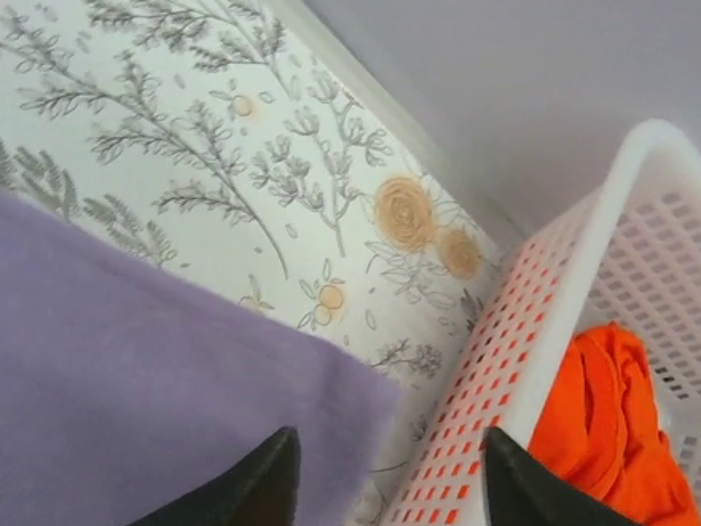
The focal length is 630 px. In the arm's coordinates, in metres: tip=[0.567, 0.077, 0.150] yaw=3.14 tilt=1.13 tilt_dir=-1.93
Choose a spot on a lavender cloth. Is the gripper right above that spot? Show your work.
Lavender cloth: pixel (69, 388)
Going straight down, the gripper lands at: (198, 441)
Offset right in the image ≈ -0.050 m
Offset up in the image ≈ 0.020 m
Image right, in the arm's axes = (cos(yaw), sin(yaw)) = (cos(3.14), sin(3.14)) = (-1.000, 0.002)
Image up, in the arm's axes = (-sin(yaw), cos(yaw)) = (-0.002, -1.000)
Move = offset right · image right + offset up · image up = -0.050 · (-1.000, 0.002) + 0.020 · (-0.002, -1.000) = (0.050, -0.020) m
Goal = tip + move = (0.567, 0.077) + (0.050, -0.020) = (0.617, 0.057) m
Length of the move = √(0.050² + (-0.020)²) = 0.054 m
Lined up (within 0.02 m)? 0.054 ≥ 0.02, so no
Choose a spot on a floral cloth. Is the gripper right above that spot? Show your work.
Floral cloth: pixel (147, 104)
Going straight down, the gripper lands at: (198, 441)
Offset right in the image ≈ -0.029 m
Offset up in the image ≈ 0.137 m
Image right, in the arm's axes = (cos(yaw), sin(yaw)) = (cos(3.14), sin(3.14)) = (-1.000, 0.002)
Image up, in the arm's axes = (-sin(yaw), cos(yaw)) = (-0.002, -1.000)
Move = offset right · image right + offset up · image up = -0.029 · (-1.000, 0.002) + 0.137 · (-0.002, -1.000) = (0.029, -0.137) m
Goal = tip + move = (0.567, 0.077) + (0.029, -0.137) = (0.596, -0.060) m
Length of the move = √(0.029² + (-0.137)²) = 0.140 m
Lined up (within 0.02 m)? 0.140 ≥ 0.02, so no
